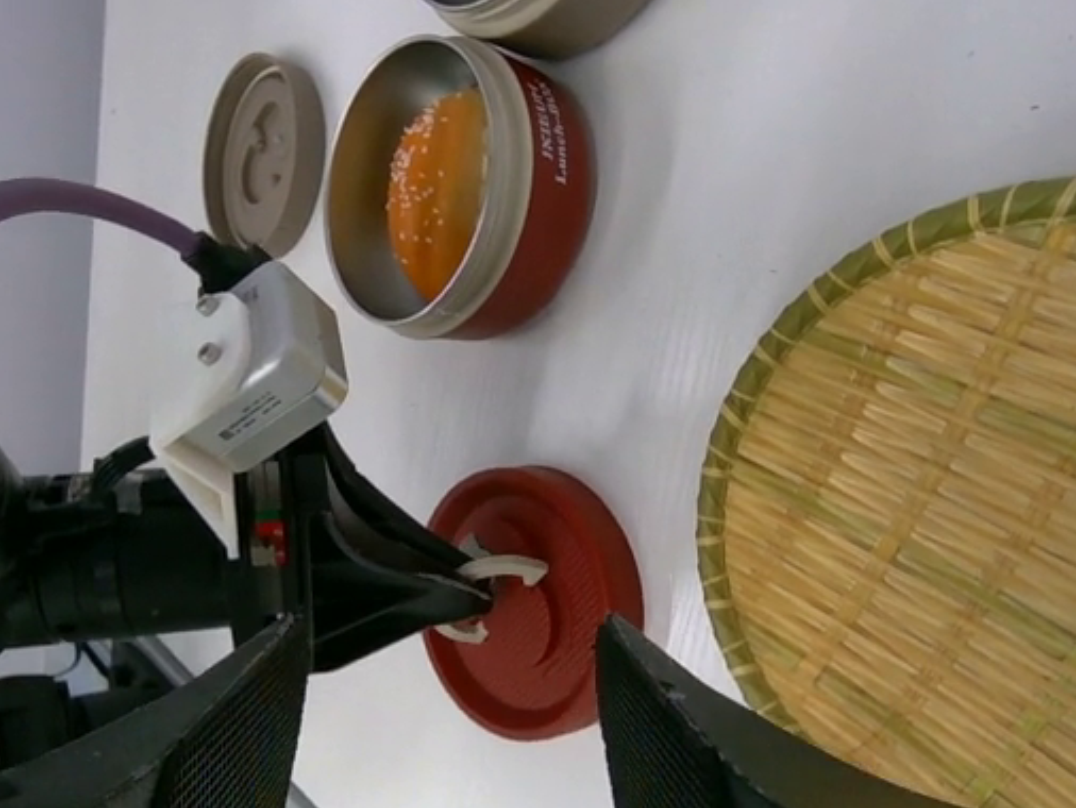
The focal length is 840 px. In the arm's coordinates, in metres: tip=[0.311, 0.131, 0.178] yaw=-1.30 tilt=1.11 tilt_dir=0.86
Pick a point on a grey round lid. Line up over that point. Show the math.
Grey round lid: pixel (266, 124)
Spot straight below the gripper: (825, 569)
Error right in the image ≈ -0.345 m
Error up in the image ≈ 0.241 m
Image right, in the arm's axes = (cos(yaw), sin(yaw)) = (cos(-1.30), sin(-1.30)) = (0.267, -0.964)
Image up, in the arm's axes = (-sin(yaw), cos(yaw)) = (0.964, 0.267)
Move = error right × image right + error up × image up = -0.345 × (0.267, -0.964) + 0.241 × (0.964, 0.267) = (0.140, 0.397) m
New position = tip + move = (0.311, 0.131) + (0.140, 0.397) = (0.451, 0.528) m
Distance to move = √(0.140² + 0.397²) = 0.421 m
Lined up already (within 0.02 m)? 0.421 ≥ 0.02, so no
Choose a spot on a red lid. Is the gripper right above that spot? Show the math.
Red lid: pixel (526, 681)
Spot straight below the gripper: (825, 569)
Error right in the image ≈ -0.125 m
Error up in the image ≈ -0.057 m
Image right, in the arm's axes = (cos(yaw), sin(yaw)) = (cos(-1.30), sin(-1.30)) = (0.267, -0.964)
Image up, in the arm's axes = (-sin(yaw), cos(yaw)) = (0.964, 0.267)
Move = error right × image right + error up × image up = -0.125 × (0.267, -0.964) + (-0.057) × (0.964, 0.267) = (-0.088, 0.105) m
New position = tip + move = (0.311, 0.131) + (-0.088, 0.105) = (0.223, 0.236) m
Distance to move = √((-0.088)² + 0.105²) = 0.137 m
Lined up (within 0.02 m)? 0.137 ≥ 0.02, so no
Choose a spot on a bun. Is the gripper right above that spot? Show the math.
Bun: pixel (436, 181)
Spot straight below the gripper: (825, 569)
Error right in the image ≈ -0.130 m
Error up in the image ≈ 0.139 m
Image right, in the arm's axes = (cos(yaw), sin(yaw)) = (cos(-1.30), sin(-1.30)) = (0.267, -0.964)
Image up, in the arm's axes = (-sin(yaw), cos(yaw)) = (0.964, 0.267)
Move = error right × image right + error up × image up = -0.130 × (0.267, -0.964) + 0.139 × (0.964, 0.267) = (0.099, 0.162) m
New position = tip + move = (0.311, 0.131) + (0.099, 0.162) = (0.410, 0.293) m
Distance to move = √(0.099² + 0.162²) = 0.190 m
Lined up (within 0.02 m)? 0.190 ≥ 0.02, so no
